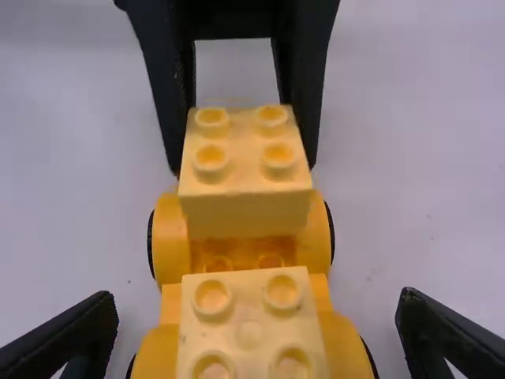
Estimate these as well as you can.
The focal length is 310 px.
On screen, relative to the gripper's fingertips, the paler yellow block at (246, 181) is higher.
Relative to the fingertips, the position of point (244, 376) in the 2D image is lower.
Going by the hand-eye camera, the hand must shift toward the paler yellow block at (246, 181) up.
